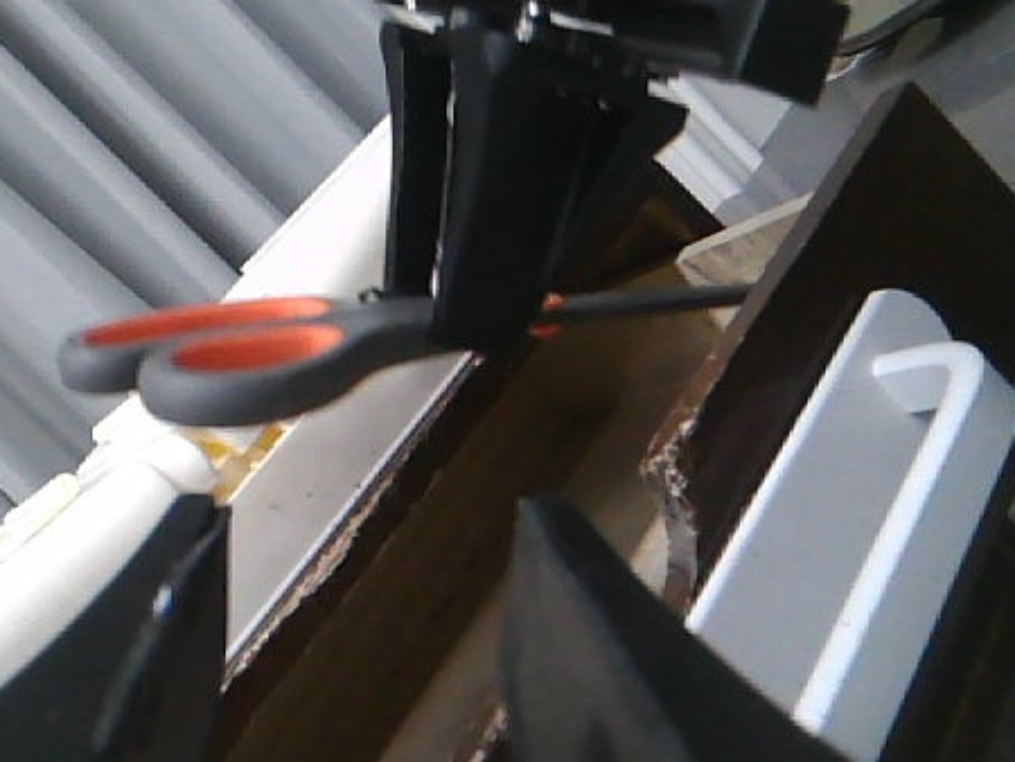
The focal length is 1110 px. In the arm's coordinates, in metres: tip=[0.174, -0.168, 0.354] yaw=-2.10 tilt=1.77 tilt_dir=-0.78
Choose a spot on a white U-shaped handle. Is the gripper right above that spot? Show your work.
White U-shaped handle: at (867, 503)
Spot straight below the gripper: (520, 714)
Error right in the picture ≈ 0.055 m
Error up in the picture ≈ 0.111 m
Picture right, in the arm's axes = (cos(yaw), sin(yaw)) = (cos(-2.10), sin(-2.10)) = (-0.505, -0.863)
Picture up, in the arm's axes = (-sin(yaw), cos(yaw)) = (0.863, -0.505)
Move = error right · picture right + error up · picture up = 0.055 · (-0.505, -0.863) + 0.111 · (0.863, -0.505) = (0.068, -0.104) m
New position = tip + move = (0.174, -0.168) + (0.068, -0.104) = (0.242, -0.272) m
Distance to move = √(0.068² + (-0.104)²) = 0.124 m
Lined up (within 0.02 m)? 0.124 ≥ 0.02, so no
